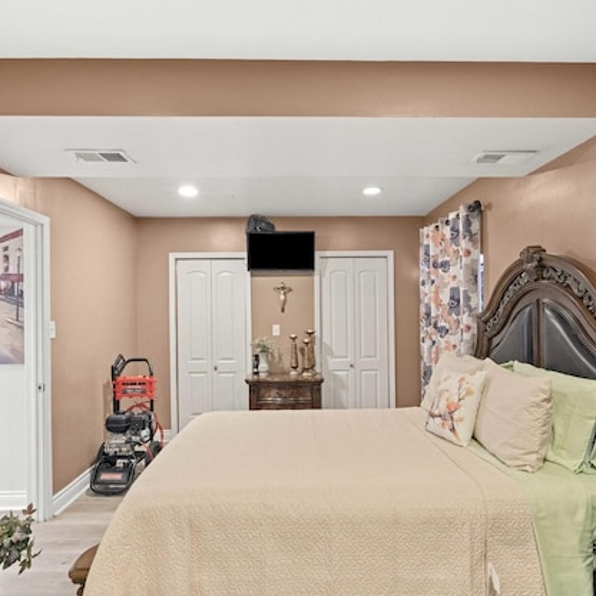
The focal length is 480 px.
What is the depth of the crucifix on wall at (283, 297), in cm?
532.8
